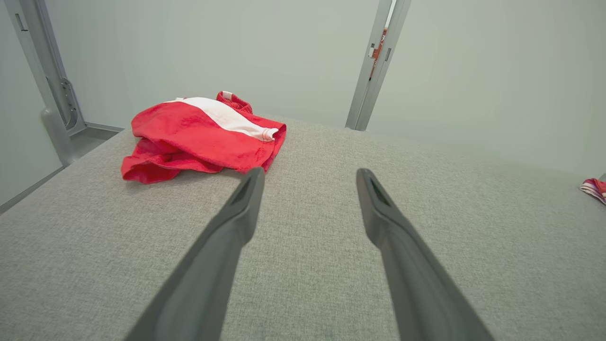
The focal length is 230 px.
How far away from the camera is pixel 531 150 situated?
0.774m

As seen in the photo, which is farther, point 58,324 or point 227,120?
point 227,120

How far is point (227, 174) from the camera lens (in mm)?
277

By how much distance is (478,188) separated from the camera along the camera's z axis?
33.5cm

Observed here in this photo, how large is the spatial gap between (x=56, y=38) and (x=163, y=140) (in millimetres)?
843

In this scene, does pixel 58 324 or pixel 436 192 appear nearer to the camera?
pixel 58 324

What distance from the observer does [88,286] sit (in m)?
0.162

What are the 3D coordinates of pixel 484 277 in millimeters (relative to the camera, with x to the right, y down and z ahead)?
(175, 109, 214)

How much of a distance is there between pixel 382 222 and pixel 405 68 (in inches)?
28.17

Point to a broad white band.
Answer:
(227, 116)

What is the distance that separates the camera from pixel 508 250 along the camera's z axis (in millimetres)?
244

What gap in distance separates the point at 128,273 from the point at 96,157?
19.6 centimetres

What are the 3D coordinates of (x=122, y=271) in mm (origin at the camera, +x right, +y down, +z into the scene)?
(-140, 84, 175)

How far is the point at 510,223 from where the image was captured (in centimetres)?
28.0

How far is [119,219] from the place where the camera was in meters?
0.210

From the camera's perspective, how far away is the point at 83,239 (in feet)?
0.621

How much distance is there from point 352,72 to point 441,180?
0.459 metres

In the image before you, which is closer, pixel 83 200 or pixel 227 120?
pixel 83 200
